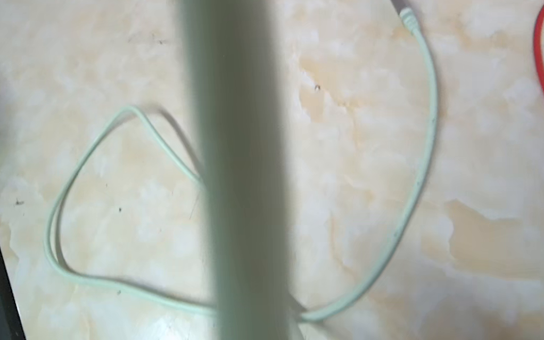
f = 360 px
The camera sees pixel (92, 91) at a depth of 29 centimeters.
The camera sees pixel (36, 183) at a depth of 27 centimeters.
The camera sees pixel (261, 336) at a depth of 8 centimeters.
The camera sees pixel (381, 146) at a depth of 21 centimeters.
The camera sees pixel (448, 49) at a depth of 22 centimeters.
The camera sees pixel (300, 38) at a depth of 25 centimeters.
